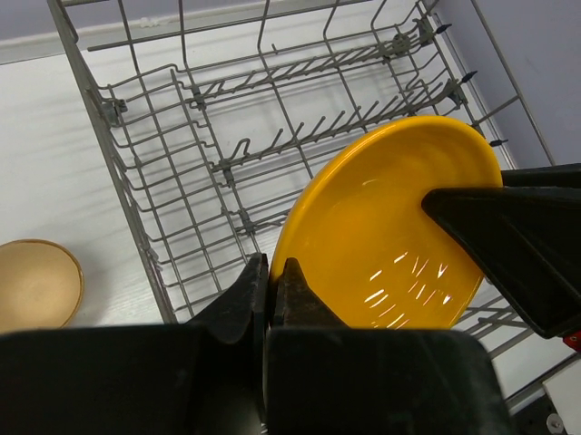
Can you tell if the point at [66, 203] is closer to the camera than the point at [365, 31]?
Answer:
yes
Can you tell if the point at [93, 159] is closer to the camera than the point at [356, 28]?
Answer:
yes
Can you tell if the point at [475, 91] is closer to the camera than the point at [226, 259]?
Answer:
no
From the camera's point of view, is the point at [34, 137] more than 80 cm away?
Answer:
no
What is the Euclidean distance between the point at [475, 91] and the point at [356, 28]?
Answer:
25.3 cm or so.
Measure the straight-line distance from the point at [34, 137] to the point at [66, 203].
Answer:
About 9.7 cm apart.
